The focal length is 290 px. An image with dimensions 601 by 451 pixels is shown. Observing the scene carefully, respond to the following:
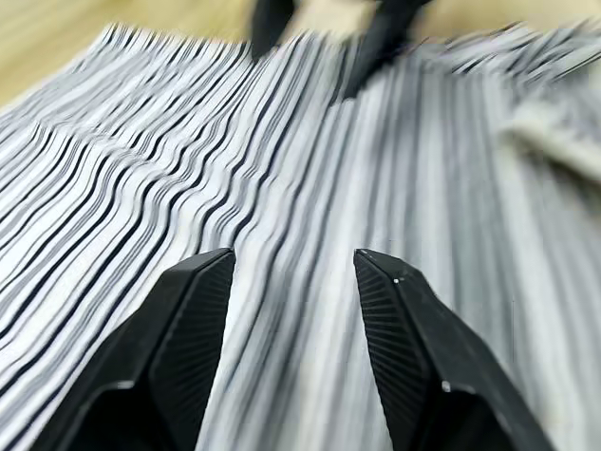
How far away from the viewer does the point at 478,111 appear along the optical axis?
8.02 inches

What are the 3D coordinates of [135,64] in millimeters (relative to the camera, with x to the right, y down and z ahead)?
(-155, -151, 281)

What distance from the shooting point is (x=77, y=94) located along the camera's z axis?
0.837ft

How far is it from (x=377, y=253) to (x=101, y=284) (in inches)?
5.32

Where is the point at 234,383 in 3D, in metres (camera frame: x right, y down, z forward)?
(-0.025, 0.061, 0.109)

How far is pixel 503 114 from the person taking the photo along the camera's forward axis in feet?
0.66

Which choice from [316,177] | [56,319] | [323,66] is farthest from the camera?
[323,66]

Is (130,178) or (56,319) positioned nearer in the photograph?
(56,319)

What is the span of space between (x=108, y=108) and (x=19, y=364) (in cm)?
19.7

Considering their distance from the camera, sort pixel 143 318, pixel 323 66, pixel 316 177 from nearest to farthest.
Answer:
pixel 143 318
pixel 316 177
pixel 323 66

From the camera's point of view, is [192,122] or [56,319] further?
[192,122]

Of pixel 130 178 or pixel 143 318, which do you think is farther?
pixel 130 178

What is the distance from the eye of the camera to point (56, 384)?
0.11 metres

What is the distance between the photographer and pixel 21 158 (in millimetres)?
206

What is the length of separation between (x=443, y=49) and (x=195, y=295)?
0.29 metres

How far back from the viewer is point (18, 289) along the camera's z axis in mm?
142

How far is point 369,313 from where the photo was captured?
0.09m

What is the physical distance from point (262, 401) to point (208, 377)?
42mm

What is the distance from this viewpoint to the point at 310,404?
0.339 ft

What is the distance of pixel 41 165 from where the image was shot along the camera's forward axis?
19.9cm

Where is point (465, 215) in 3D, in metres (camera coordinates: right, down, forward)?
(0.088, -0.005, 0.153)

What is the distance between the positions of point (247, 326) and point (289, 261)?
3.7 cm

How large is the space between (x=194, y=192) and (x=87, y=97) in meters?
0.17
